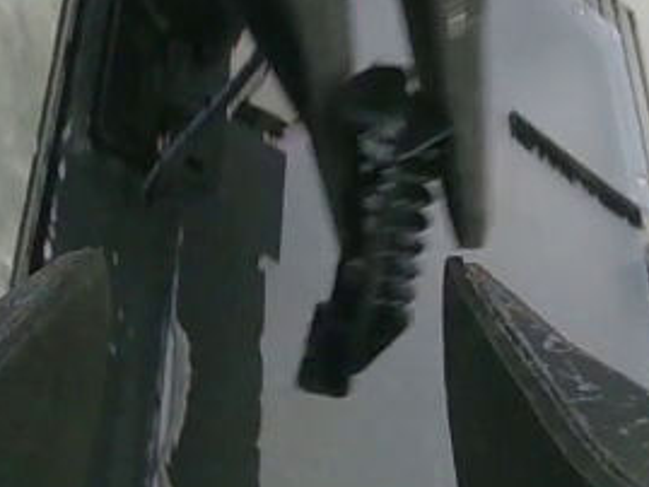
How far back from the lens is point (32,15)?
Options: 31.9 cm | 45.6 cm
45.6 cm
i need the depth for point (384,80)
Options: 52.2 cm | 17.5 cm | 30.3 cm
17.5 cm
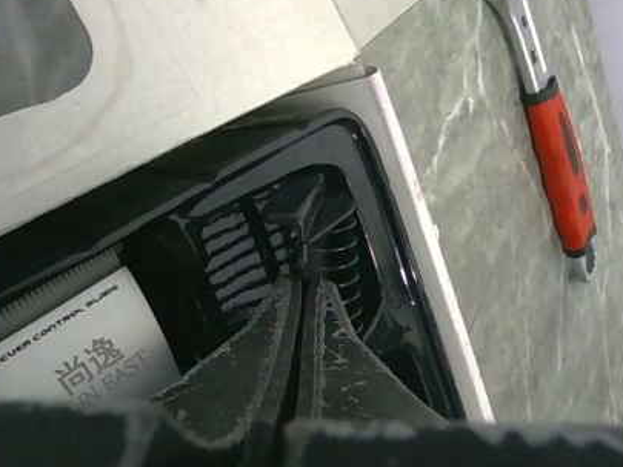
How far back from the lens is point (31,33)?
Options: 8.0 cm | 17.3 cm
17.3 cm
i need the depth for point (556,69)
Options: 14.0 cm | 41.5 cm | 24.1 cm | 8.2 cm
41.5 cm
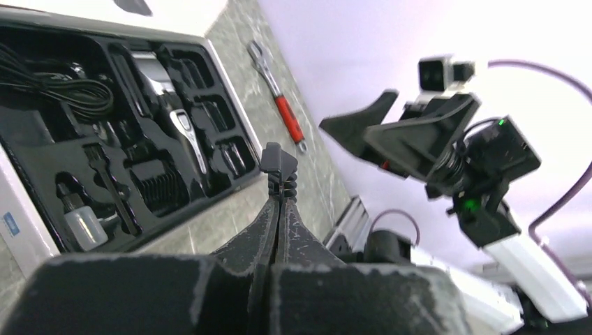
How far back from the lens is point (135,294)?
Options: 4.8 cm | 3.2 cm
3.2 cm
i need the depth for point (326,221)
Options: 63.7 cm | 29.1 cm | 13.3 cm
63.7 cm
